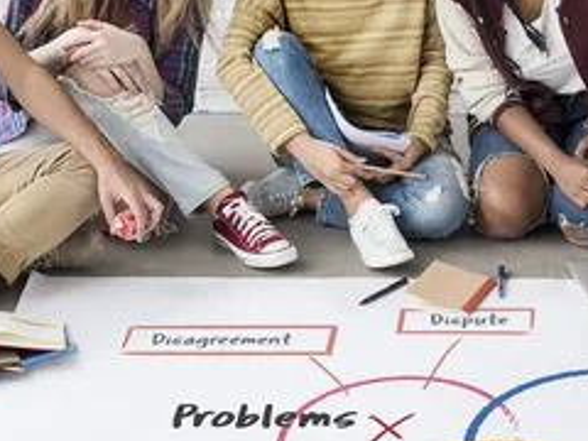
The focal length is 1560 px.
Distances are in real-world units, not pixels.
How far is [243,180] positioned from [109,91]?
1.62ft

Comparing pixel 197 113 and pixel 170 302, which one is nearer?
pixel 170 302

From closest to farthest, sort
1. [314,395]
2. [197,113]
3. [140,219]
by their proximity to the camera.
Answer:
[314,395]
[140,219]
[197,113]

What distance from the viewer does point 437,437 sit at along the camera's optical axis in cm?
227

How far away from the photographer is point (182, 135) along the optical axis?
12.5 ft

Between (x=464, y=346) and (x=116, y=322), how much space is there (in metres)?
0.61

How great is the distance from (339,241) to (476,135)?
36cm

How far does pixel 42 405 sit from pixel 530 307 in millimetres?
847

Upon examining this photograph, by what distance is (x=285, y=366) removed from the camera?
8.24 ft

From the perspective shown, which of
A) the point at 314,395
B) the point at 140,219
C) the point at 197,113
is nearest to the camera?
the point at 314,395

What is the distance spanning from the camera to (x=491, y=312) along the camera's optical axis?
2680 mm

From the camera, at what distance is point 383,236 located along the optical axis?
9.58 ft

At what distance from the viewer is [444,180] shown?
3.02 meters

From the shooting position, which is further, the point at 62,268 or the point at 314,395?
the point at 62,268

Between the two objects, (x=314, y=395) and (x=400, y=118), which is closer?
(x=314, y=395)

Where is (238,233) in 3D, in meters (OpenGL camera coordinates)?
(-0.10, -0.03, -2.99)

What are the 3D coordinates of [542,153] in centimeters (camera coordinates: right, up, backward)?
(48, 13, -297)

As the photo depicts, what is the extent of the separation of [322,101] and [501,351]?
76cm

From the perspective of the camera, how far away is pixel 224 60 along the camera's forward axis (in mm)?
3128

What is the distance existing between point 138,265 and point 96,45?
43cm

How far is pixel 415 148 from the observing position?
305cm

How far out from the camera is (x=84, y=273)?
116 inches

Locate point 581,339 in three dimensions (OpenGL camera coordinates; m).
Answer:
(0.48, -0.20, -2.55)
